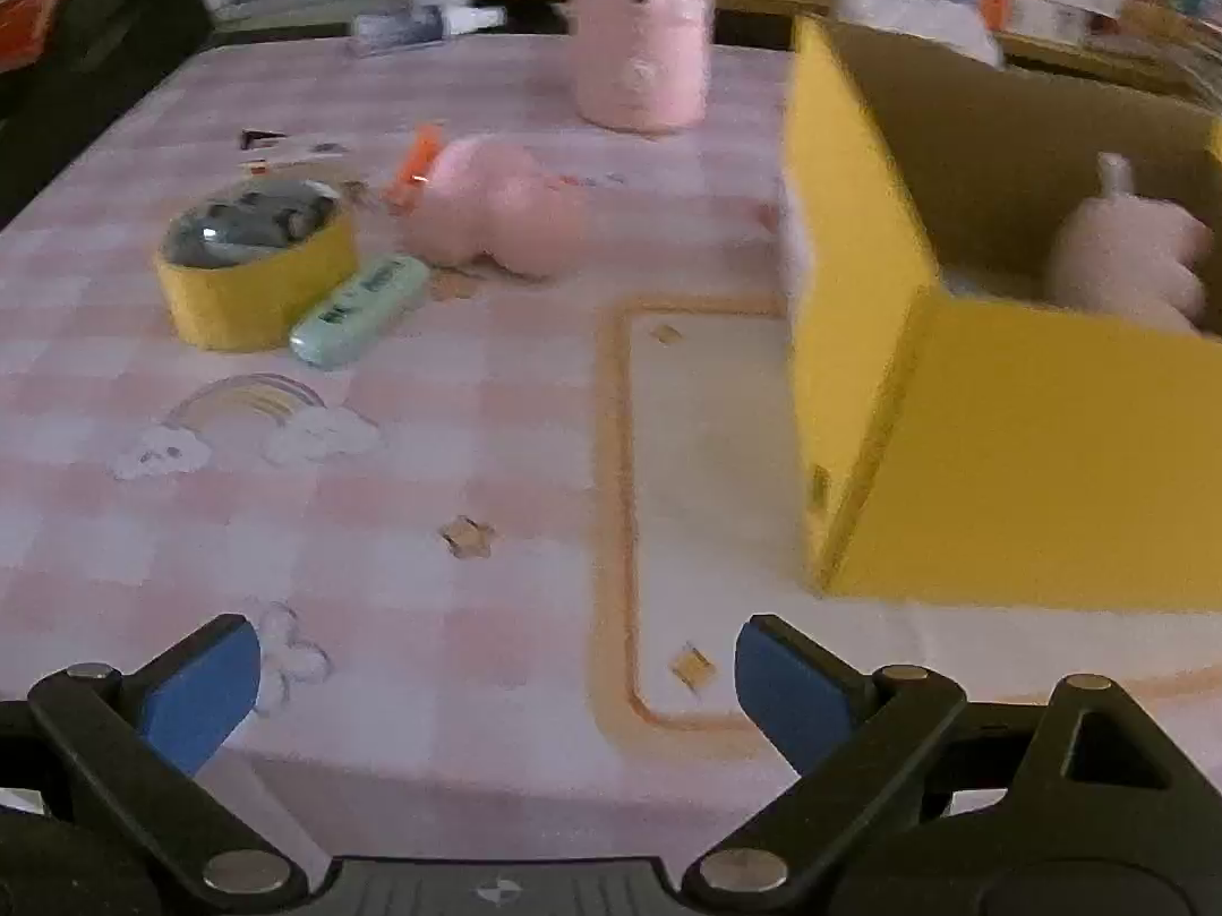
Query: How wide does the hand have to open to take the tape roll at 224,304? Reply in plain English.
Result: Edge to edge, the tape roll at 224,304 spans 8.6 cm.
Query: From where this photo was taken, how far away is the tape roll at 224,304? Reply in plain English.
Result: The estimated depth of the tape roll at 224,304 from the camera is 33.5 cm.
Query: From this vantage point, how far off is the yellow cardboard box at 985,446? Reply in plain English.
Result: In camera coordinates, the yellow cardboard box at 985,446 has a depth of 19.5 cm.
